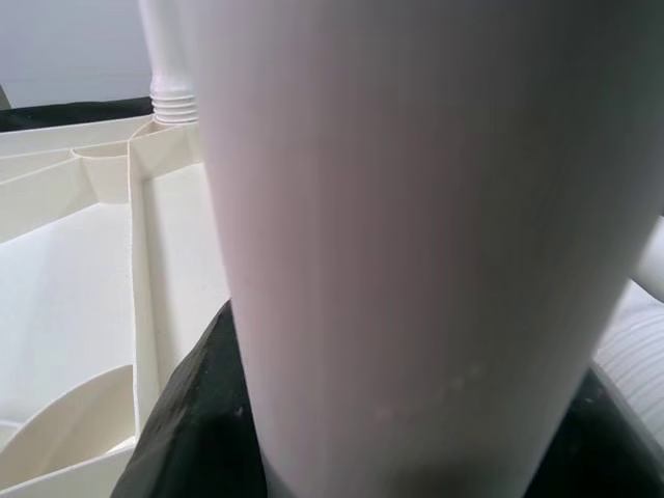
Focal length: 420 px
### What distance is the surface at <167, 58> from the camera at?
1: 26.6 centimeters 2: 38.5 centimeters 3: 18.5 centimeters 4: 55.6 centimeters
1

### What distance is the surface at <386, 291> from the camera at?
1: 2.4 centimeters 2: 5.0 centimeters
2

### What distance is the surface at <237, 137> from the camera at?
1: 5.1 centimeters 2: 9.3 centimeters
1

